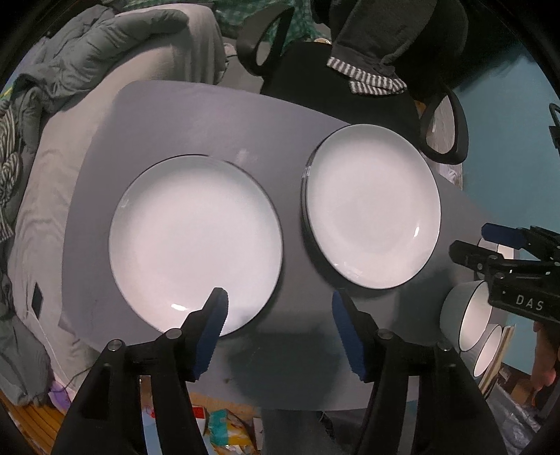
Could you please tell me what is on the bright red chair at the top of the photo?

The chair is black, not red; a dark garment is on it.

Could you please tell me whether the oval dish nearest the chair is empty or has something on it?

The oval dish nearest the chair is empty.

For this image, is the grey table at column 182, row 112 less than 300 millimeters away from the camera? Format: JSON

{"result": true}

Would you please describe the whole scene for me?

The camera looks down on a grey table with two oval white dishes on it. A black chair with a dark garment on it is at the top, and white round containers sit at the right edge. Black gripper parts reach in from the bottom and the right.

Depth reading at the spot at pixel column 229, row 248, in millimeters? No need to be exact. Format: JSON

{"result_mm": 199}

